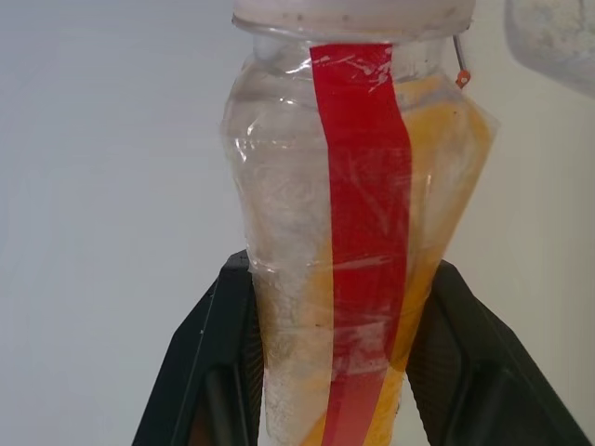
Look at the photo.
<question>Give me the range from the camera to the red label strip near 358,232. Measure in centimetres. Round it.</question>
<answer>It's 6 cm away.</answer>
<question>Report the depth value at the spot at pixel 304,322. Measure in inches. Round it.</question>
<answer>Somewhere near 3 in.</answer>
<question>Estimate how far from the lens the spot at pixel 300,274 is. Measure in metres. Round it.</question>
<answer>Somewhere near 0.07 m.</answer>
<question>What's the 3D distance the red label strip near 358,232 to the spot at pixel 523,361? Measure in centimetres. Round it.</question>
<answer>Best guess: 4 cm.</answer>
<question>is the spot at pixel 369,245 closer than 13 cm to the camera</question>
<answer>Yes.</answer>
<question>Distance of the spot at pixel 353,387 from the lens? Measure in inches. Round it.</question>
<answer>Around 3 in.</answer>
